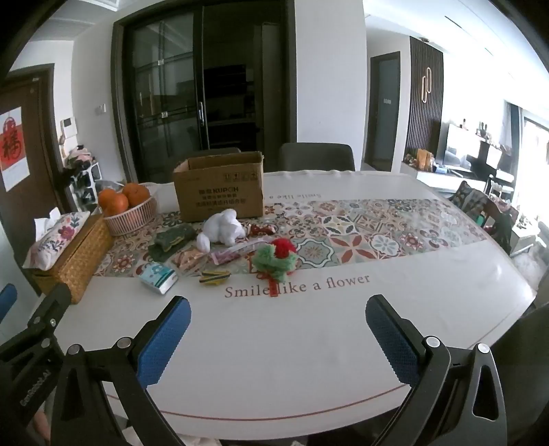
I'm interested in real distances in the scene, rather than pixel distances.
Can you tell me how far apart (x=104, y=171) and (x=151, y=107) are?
75.8cm

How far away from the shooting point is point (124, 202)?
0.482 metres

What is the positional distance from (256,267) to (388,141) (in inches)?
129.22

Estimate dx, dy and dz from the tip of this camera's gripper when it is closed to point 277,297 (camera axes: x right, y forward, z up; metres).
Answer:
(-0.001, 0.225, -0.069)

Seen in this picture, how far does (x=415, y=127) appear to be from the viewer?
7.165 ft

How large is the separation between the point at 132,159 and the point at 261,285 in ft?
6.252

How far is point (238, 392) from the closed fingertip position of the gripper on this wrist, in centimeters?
19.8

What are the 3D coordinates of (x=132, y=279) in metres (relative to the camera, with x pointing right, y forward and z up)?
(-0.320, 0.381, -0.095)

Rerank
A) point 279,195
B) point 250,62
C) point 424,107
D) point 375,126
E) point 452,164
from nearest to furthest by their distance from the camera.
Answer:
point 279,195 → point 250,62 → point 424,107 → point 452,164 → point 375,126

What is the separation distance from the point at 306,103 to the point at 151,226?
4.717 feet

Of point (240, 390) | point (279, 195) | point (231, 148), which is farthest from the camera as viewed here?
point (231, 148)

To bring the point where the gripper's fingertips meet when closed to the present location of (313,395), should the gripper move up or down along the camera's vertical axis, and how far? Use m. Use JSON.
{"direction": "down", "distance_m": 0.170}

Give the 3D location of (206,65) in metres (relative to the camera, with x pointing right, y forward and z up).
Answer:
(-0.579, 1.230, 1.391)

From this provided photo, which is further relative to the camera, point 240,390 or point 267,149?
point 267,149

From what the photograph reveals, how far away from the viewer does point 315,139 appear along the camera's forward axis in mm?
1578

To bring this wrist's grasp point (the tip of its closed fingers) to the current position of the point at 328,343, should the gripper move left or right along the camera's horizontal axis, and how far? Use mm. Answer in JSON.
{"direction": "right", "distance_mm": 74}

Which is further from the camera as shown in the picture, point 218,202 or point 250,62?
point 250,62

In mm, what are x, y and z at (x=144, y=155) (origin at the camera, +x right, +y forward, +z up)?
(-1220, 1567, 742)

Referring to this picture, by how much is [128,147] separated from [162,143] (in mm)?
339

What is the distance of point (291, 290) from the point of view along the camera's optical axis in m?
0.367

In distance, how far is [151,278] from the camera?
350 millimetres

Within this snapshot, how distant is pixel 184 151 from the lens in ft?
5.277

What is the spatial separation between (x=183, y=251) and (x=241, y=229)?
14.4cm

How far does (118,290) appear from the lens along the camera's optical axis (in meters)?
0.351

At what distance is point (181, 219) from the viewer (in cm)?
54.7

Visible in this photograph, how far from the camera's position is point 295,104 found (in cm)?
139.1
